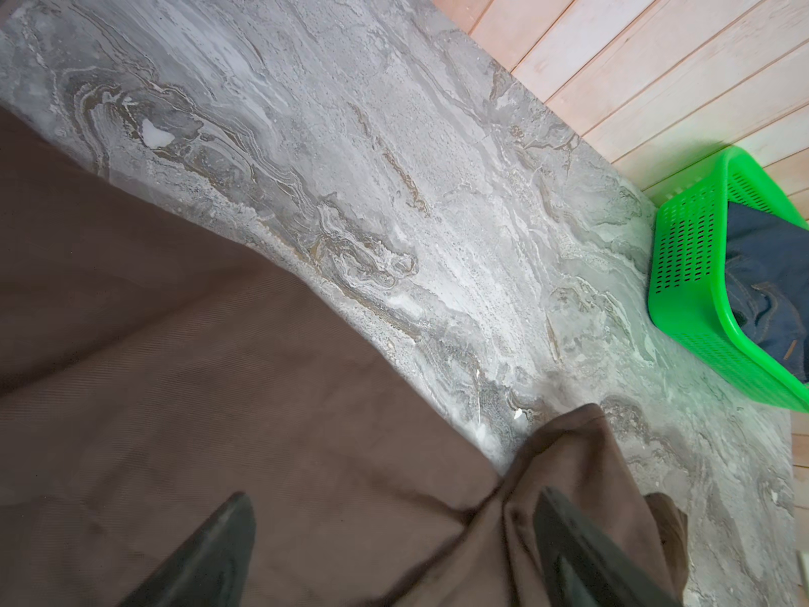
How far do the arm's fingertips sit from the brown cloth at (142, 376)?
19.2 centimetres

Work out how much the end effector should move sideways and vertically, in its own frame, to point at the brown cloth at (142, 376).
left: 15.2 centimetres, down: 3.8 centimetres

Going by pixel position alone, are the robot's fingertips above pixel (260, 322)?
no

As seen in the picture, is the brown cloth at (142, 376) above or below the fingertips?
above

